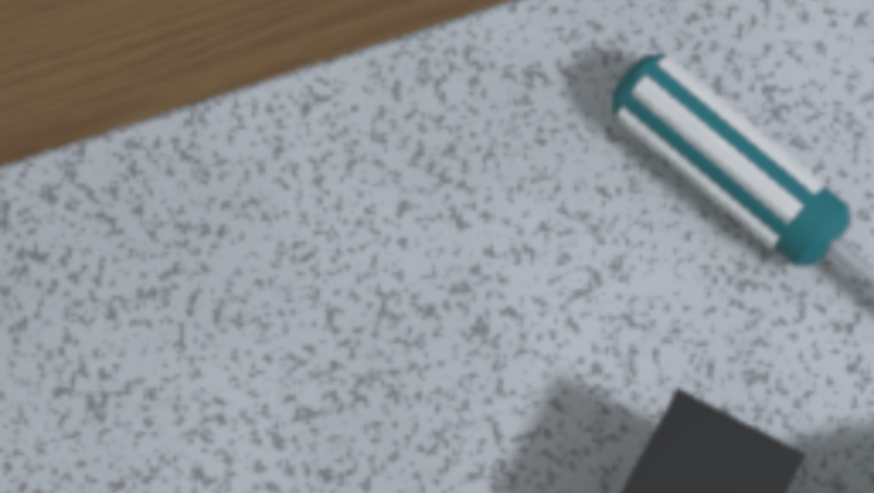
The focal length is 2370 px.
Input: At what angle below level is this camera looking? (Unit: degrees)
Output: 70
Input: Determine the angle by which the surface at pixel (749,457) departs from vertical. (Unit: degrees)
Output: 90
